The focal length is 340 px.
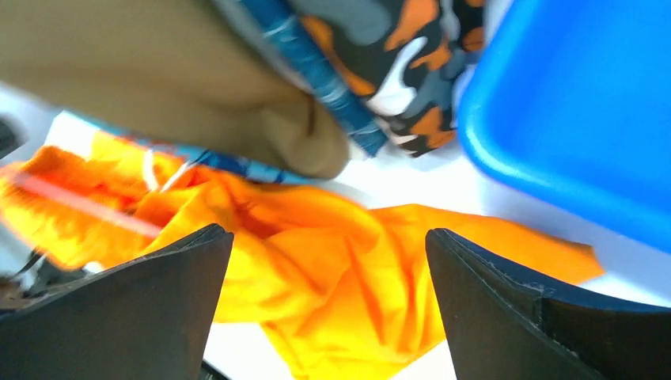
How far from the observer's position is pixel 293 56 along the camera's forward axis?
0.190 metres

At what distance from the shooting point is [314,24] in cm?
16.1

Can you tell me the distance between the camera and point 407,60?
190 mm

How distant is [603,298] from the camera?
0.069m

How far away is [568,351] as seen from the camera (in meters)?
0.060

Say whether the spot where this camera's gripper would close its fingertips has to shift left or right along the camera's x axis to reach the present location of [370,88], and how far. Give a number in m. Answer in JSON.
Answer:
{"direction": "right", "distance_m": 0.025}

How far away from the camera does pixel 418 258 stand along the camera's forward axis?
302 millimetres

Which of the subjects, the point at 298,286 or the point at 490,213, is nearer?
the point at 298,286

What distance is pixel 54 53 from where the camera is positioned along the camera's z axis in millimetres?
154

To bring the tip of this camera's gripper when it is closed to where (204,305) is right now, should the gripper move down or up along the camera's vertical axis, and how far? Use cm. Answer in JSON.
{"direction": "down", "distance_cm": 2.3}

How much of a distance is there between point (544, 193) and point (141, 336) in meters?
0.188

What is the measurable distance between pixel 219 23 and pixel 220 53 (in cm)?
1.7

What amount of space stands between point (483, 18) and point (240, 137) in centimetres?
23.8

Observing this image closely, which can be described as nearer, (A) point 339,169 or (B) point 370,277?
(B) point 370,277

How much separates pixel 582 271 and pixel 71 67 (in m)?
0.347

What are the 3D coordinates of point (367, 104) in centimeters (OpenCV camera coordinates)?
(2.3, -5.5, 22.3)

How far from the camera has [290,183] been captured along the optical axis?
1.064ft

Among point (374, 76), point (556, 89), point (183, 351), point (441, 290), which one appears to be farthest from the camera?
point (556, 89)

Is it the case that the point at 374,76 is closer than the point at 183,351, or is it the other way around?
the point at 183,351

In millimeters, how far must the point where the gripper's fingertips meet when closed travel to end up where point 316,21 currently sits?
96

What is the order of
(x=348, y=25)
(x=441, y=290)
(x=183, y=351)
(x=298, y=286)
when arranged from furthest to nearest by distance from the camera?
(x=298, y=286) > (x=348, y=25) > (x=441, y=290) > (x=183, y=351)

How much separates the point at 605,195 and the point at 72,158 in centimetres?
39.4

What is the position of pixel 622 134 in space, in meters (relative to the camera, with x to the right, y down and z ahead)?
(0.232, -0.043, 0.271)

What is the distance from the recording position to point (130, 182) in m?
0.319

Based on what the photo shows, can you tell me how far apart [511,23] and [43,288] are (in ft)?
2.149

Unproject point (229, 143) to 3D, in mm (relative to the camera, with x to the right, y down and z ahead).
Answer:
(-85, -37, 279)

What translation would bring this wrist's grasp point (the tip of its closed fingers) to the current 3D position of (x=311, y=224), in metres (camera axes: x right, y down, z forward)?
(-0.017, 0.015, 0.167)
